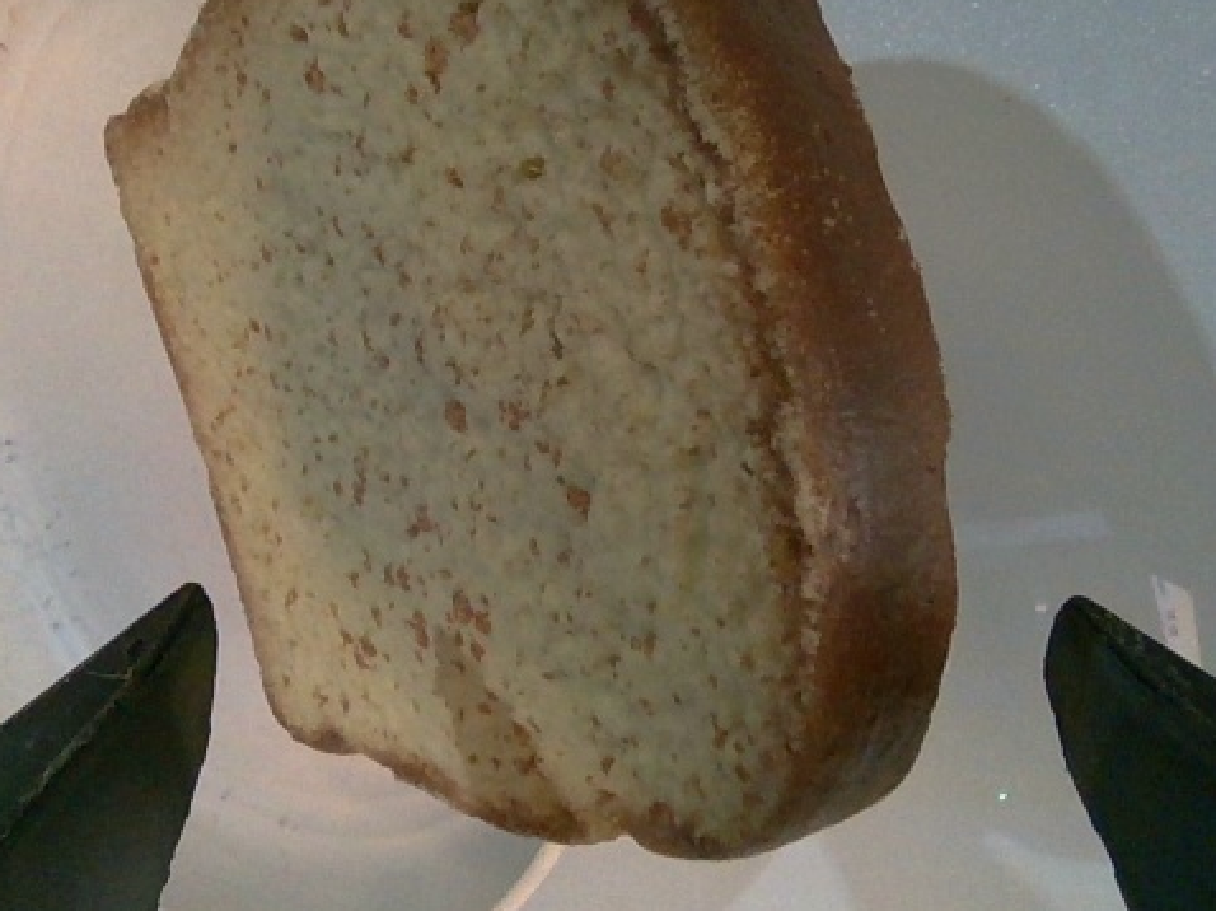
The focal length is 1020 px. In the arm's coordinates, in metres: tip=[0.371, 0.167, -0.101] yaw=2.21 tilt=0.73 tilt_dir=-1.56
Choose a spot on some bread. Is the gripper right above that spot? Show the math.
Bread: at (550, 337)
Going straight down, the gripper lands at: (627, 628)
Offset right in the image ≈ -0.002 m
Offset up in the image ≈ 0.030 m
Image right, in the arm's axes = (cos(yaw), sin(yaw)) = (cos(2.21), sin(2.21)) = (-0.597, 0.803)
Image up, in the arm's axes = (-sin(yaw), cos(yaw)) = (-0.803, -0.597)
Move = offset right × image right + offset up × image up = -0.002 × (-0.597, 0.803) + 0.030 × (-0.803, -0.597) = (-0.023, -0.020) m
Goal = tip + move = (0.371, 0.167) + (-0.023, -0.020) = (0.348, 0.147) m
Distance to move = √((-0.023)² + (-0.020)²) = 0.030 m
Lined up (within 0.02 m)? 0.030 ≥ 0.02, so no
